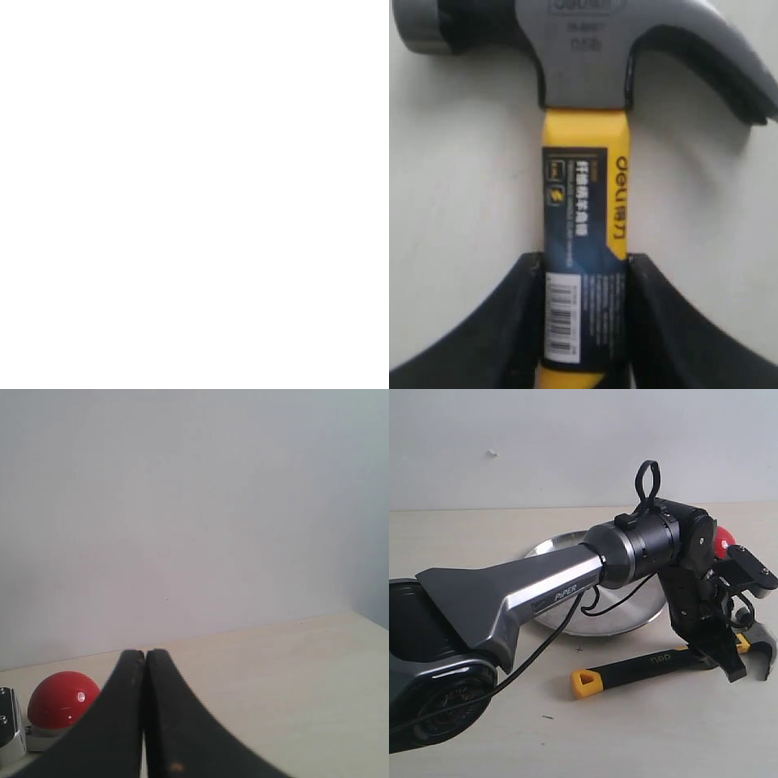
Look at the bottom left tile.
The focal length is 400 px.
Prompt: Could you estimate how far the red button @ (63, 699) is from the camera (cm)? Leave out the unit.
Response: 47.2

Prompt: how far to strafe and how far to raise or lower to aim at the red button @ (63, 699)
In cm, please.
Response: 9.1 to the left / 23.7 down

